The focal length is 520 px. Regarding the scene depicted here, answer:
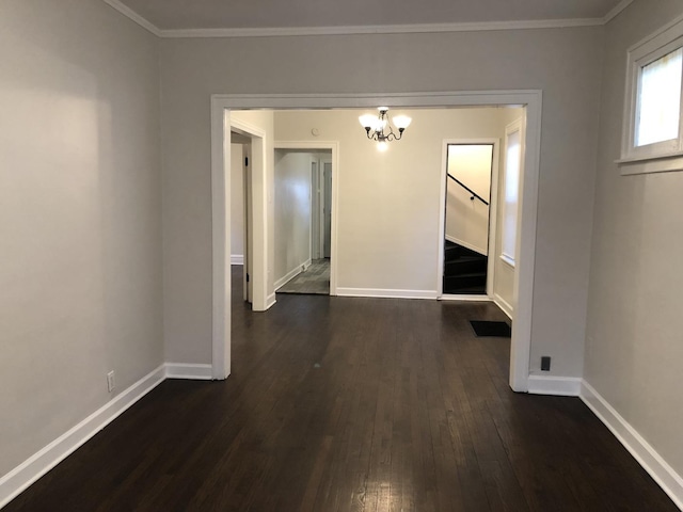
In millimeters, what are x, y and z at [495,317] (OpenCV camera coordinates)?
(1843, 733, 6164)

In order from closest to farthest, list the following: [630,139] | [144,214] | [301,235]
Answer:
[630,139] → [144,214] → [301,235]

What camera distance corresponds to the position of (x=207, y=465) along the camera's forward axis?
2.70 meters

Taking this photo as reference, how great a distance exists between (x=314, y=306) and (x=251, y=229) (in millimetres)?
1259

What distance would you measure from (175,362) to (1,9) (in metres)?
2.60

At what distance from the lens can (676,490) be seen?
2.41 m

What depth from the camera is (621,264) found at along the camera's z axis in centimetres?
312

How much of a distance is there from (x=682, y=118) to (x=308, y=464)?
8.29 feet

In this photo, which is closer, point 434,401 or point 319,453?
point 319,453

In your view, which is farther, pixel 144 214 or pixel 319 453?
pixel 144 214

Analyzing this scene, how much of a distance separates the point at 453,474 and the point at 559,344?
1525 millimetres

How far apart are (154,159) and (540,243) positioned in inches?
111

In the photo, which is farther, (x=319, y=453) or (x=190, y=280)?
(x=190, y=280)

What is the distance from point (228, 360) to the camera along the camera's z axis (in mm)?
4066

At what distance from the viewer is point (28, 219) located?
8.00 ft

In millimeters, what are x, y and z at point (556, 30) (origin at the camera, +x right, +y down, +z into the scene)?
(1448, -1520, 3473)

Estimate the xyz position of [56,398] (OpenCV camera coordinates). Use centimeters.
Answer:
(-150, 75, 270)

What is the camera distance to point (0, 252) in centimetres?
228

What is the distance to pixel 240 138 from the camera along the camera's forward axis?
6395 millimetres

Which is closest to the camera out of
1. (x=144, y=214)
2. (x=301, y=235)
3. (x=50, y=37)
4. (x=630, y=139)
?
(x=50, y=37)

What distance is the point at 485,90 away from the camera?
356cm

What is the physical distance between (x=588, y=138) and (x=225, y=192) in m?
2.61

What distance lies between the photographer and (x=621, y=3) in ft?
10.2
